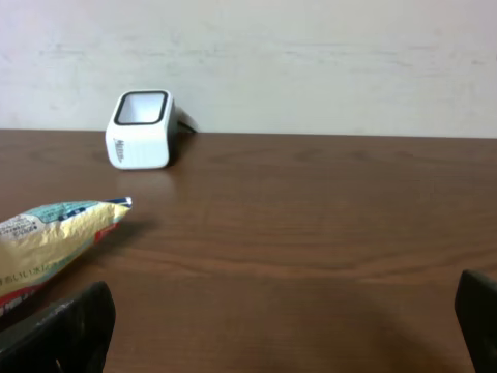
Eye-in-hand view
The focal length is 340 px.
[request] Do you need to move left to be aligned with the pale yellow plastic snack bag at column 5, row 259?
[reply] Yes.
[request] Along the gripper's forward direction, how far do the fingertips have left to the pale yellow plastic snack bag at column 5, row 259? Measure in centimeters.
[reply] 12.9
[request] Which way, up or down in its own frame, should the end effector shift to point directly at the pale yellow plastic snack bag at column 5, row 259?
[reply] down
